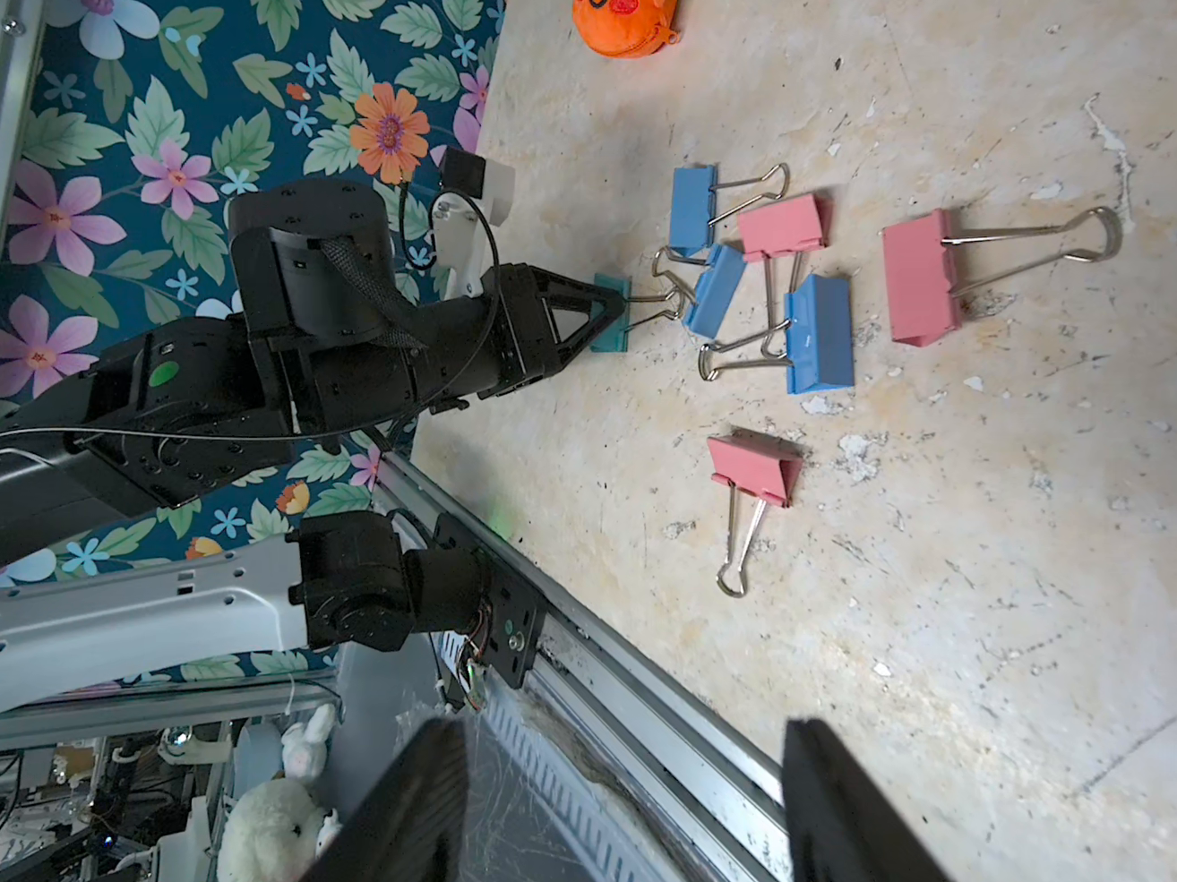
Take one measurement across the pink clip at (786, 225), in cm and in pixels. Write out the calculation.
True size ≈ 4.3 cm
Edge pixels: (742, 235), (820, 219)
Size in the image = sqrt((820 - 742)^2 + (235 - 219)^2) = 80 px
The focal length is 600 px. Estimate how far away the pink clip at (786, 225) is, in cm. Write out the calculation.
Depth = focal length * true size / size in the image = 600 * 4.3 / 80 = 32.2 cm
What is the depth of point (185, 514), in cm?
67.2
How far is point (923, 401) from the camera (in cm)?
26.3
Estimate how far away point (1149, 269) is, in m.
0.210
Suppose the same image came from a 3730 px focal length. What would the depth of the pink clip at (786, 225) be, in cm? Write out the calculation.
Depth = focal length * true size / size in the image = 3730 * 4.3 / 80 = 200.5 cm
